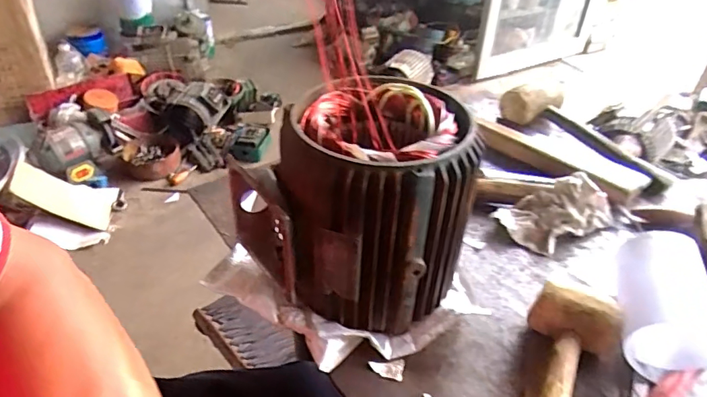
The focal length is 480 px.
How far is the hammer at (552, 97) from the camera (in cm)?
76.2
